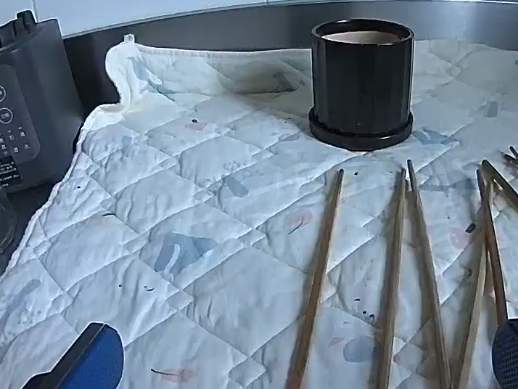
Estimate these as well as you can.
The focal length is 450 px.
**Is the black cylindrical pot at [363, 61] less than 0.17 m in width? (yes/no)**
Yes.

**Right or left: which way would the black cylindrical pot at [363, 61] need to move to be horizontally centred in the frame?**
Left.

